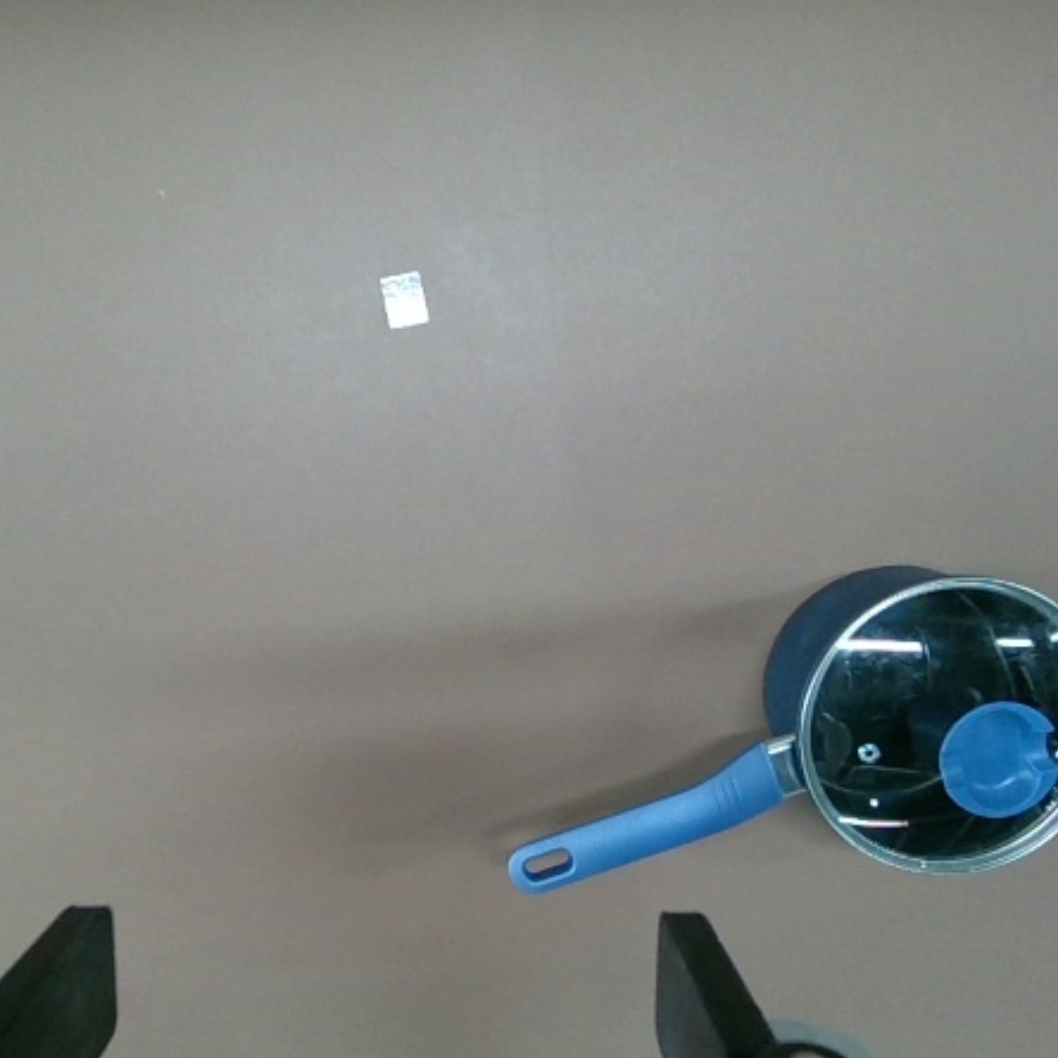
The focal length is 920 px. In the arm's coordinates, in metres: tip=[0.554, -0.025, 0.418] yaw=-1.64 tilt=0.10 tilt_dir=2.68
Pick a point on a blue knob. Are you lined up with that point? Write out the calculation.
Blue knob: at (999, 754)
Spot straight below the gripper: (456, 557)
Error right in the picture: about 0.276 m
Error up in the picture: about -0.085 m
Picture right, in the arm's axes = (cos(yaw), sin(yaw)) = (cos(-1.64), sin(-1.64)) = (-0.069, -0.998)
Picture up, in the arm's axes = (-sin(yaw), cos(yaw)) = (0.998, -0.069)
Move = error right * picture right + error up * picture up = 0.276 * (-0.069, -0.998) + (-0.085) * (0.998, -0.069) = (-0.104, -0.270) m
Goal = tip + move = (0.554, -0.025) + (-0.104, -0.270) = (0.450, -0.295) m
Distance to move = sqrt((-0.104)^2 + (-0.270)^2) = 0.289 m
Lined up (within 0.02 m)? 0.289 >= 0.02, so no
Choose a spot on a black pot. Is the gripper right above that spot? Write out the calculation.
Black pot: at (916, 712)
Spot straight below the gripper: (456, 557)
Error right in the picture: about 0.255 m
Error up in the picture: about -0.079 m
Picture right, in the arm's axes = (cos(yaw), sin(yaw)) = (cos(-1.64), sin(-1.64)) = (-0.069, -0.998)
Picture up, in the arm's axes = (-sin(yaw), cos(yaw)) = (0.998, -0.069)
Move = error right * picture right + error up * picture up = 0.255 * (-0.069, -0.998) + (-0.079) * (0.998, -0.069) = (-0.096, -0.249) m
Goal = tip + move = (0.554, -0.025) + (-0.096, -0.249) = (0.458, -0.274) m
Distance to move = sqrt((-0.096)^2 + (-0.249)^2) = 0.267 m
Lined up (within 0.02 m)? 0.267 >= 0.02, so no
